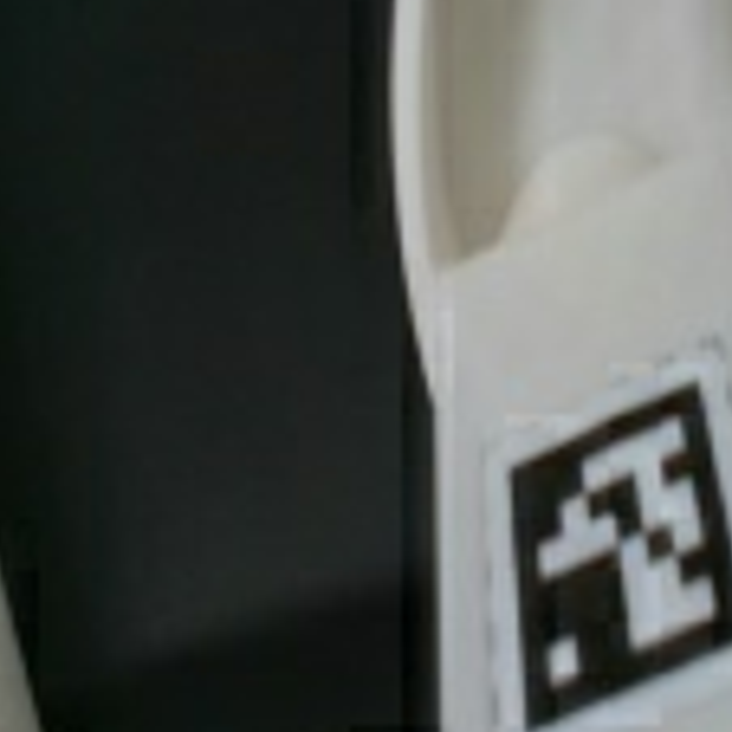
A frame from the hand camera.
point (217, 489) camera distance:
17.1 centimeters
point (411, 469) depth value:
16.5 centimeters
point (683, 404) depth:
10.0 centimeters
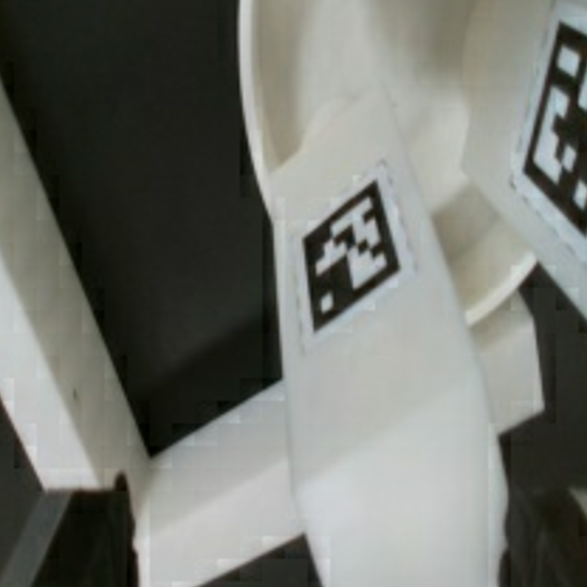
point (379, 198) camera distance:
10.5 centimeters
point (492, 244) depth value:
15.3 centimeters
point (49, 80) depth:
15.4 centimeters
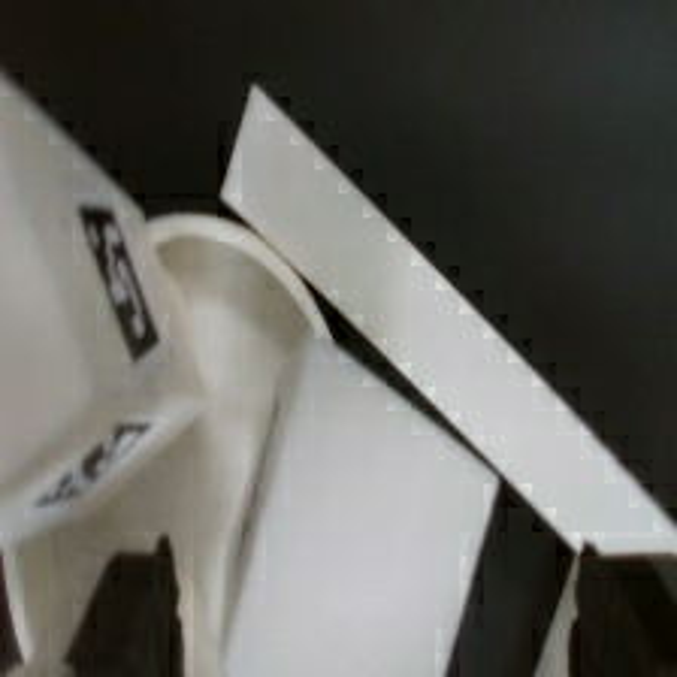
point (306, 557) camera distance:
7.8 centimeters
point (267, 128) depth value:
13.5 centimeters
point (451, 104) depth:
17.2 centimeters
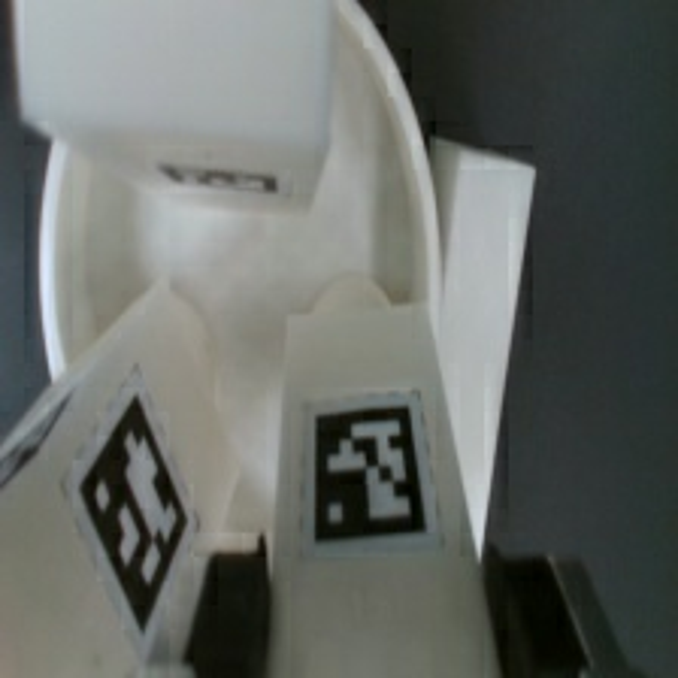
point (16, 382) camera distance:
15.2 centimeters
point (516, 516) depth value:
18.1 centimeters
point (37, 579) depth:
7.8 centimeters
